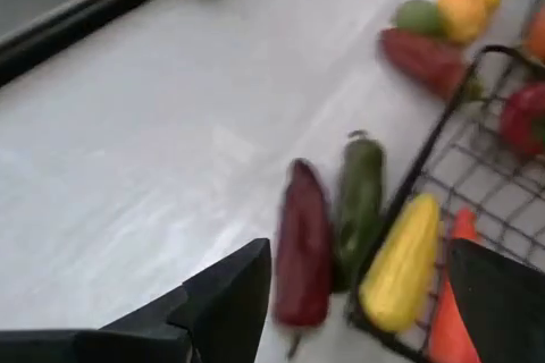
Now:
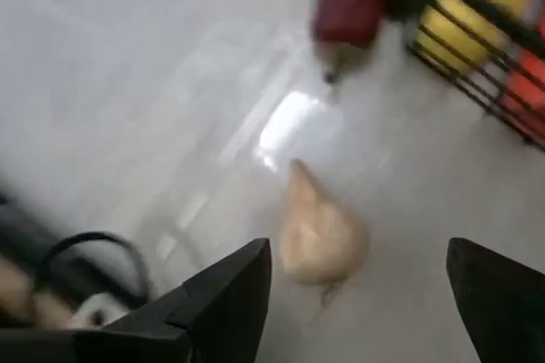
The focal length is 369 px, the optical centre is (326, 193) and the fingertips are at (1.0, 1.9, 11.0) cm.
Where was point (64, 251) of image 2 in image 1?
out of view
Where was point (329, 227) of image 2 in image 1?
out of view
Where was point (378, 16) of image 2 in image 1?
[327, 302]
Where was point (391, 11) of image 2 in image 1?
[334, 290]
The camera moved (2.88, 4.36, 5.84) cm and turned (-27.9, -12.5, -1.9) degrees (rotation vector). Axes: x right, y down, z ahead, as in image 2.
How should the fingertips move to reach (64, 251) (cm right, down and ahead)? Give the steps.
Same point in image 1: out of view, so can't triangulate
Depth by eye ≈ 21.1 cm
Right of the camera ≈ -15.2 cm
Down from the camera ≈ 3.4 cm
Offset = (right, down, depth) − fingertips = (-15.2, 3.4, 21.1) − (1.0, 1.9, 11.0) = (-16.2, 1.5, 10.1) cm
Would the fingertips close on that exact spot? no
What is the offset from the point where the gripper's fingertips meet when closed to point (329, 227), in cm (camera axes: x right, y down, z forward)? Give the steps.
Same point in image 1: out of view, so can't triangulate
Depth by eye ≈ 19.2 cm
Right of the camera = (x − centre x) × depth ÷ focal length = (329 − 326) × 19.2 ÷ 369 = 0.2 cm
Down from the camera = (y − centre y) × depth ÷ focal length = (227 − 193) × 19.2 ÷ 369 = 1.8 cm
Offset = (right, down, depth) − fingertips = (0.2, 1.8, 19.2) − (1.0, 1.9, 11.0) = (-0.8, -0.1, 8.2) cm
Would the fingertips close on that exact spot? no
